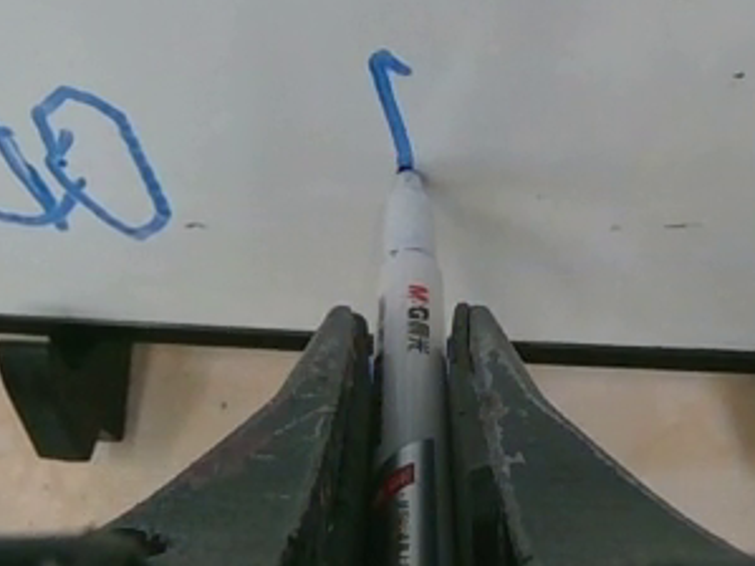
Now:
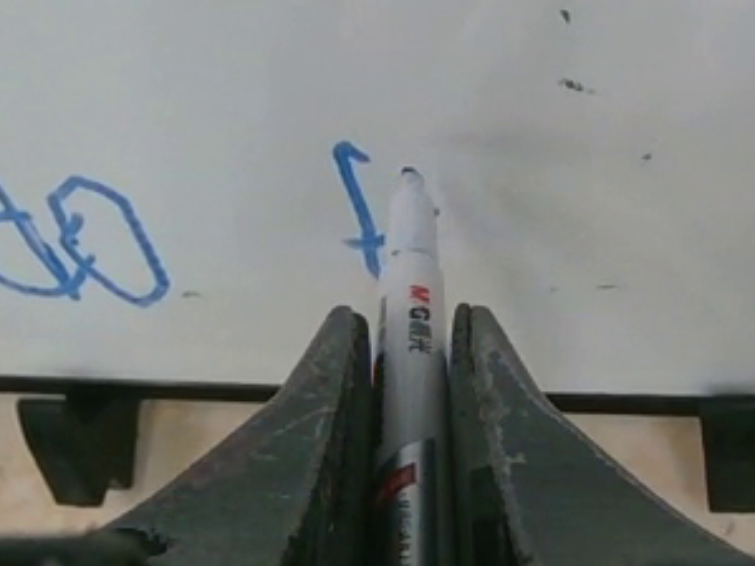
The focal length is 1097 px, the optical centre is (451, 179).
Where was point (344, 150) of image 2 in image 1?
[382, 60]
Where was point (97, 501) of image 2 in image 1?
[84, 456]
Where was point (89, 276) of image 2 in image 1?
[78, 203]
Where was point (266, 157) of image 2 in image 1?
[289, 68]
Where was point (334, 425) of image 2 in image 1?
on the gripper
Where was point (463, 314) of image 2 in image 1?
on the gripper
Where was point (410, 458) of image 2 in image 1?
on the gripper
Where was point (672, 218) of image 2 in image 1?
out of view
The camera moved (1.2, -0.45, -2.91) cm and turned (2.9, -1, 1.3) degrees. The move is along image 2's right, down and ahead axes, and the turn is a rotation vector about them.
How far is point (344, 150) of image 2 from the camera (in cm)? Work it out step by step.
In image 1: (382, 60)
Lens distortion: small
Without the rotation = (382, 60) rotated by (-2.9, 1, -1.3) degrees = (399, 117)
Shift in x = 399 - 344 = 55 px
Pixels from centre = 399 - 451 = -52 px
Depth = (focal length * move right - pixels from centre * move ahead) / shift = (1097 * 1.2 - (-52) * (-2.91)) / 55 = (1316.4 - 151.32) / 55 = 1165.08 / 55 = 21.2 cm
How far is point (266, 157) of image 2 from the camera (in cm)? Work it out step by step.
In image 1: (289, 68)
Lens distortion: small
Without the rotation = (289, 68) rotated by (-2.9, 1, -1.3) degrees = (307, 128)
Shift in x = 307 - 266 = 41 px
Pixels from centre = 307 - 451 = -144 px
Depth = (focal length * move right - pixels from centre * move ahead) / shift = (1097 * 1.2 - (-144) * (-2.91)) / 41 = (1316.4 - 419.04) / 41 = 897.36 / 41 = 21.9 cm
